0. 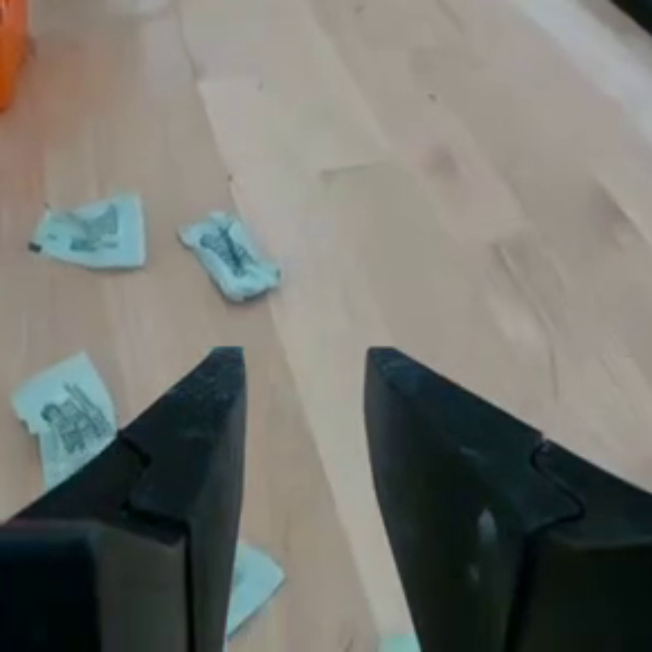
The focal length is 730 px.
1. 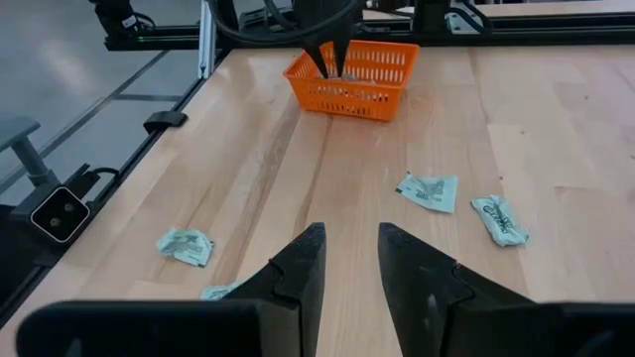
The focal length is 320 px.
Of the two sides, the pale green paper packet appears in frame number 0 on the left.
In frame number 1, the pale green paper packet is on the right.
